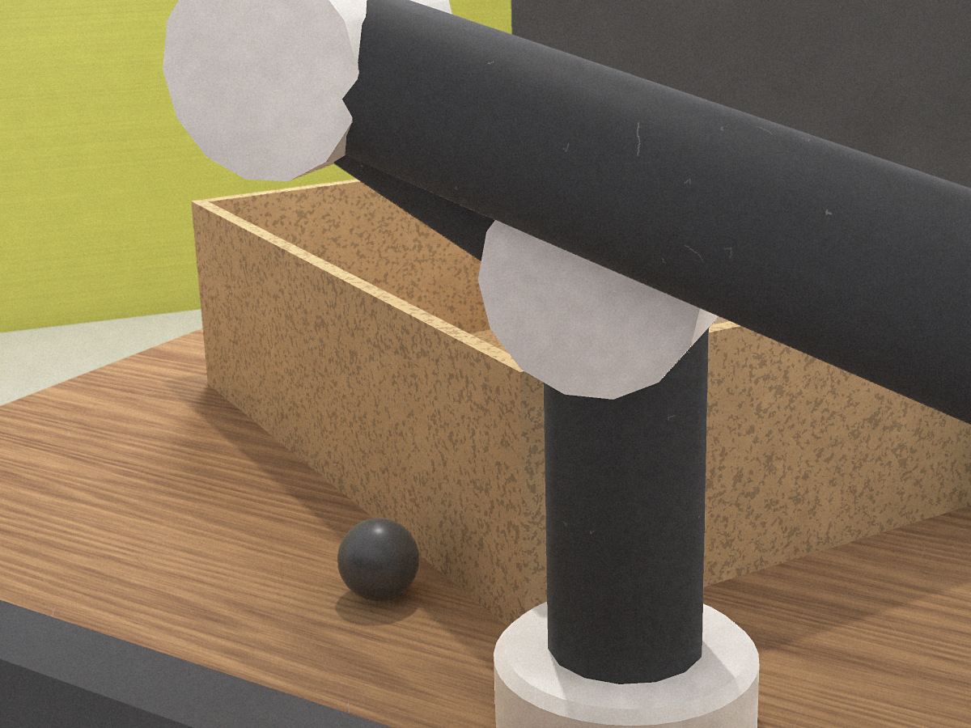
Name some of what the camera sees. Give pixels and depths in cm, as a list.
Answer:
- ball (378,559): 64.6 cm

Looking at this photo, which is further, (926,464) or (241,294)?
(241,294)

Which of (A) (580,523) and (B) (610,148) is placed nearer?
(B) (610,148)

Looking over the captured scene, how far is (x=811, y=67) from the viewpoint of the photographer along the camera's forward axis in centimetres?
126.5

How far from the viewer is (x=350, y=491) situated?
77.3 centimetres

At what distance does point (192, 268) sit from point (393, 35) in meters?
3.338

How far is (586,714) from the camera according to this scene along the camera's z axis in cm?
51.1

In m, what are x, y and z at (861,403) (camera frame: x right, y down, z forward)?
(0.174, 0.018, 0.689)

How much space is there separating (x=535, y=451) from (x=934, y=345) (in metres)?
0.255

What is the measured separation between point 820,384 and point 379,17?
0.291 m

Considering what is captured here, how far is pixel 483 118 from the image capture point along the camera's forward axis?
44.9cm

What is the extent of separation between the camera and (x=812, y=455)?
682mm

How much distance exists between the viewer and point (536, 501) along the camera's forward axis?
610 mm

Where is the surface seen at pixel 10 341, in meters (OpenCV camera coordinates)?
(-1.134, -0.053, 3.552)

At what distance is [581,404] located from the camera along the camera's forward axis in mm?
497

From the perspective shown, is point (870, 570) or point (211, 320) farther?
point (211, 320)

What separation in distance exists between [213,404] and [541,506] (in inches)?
14.36

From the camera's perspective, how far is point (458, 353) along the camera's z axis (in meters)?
0.634
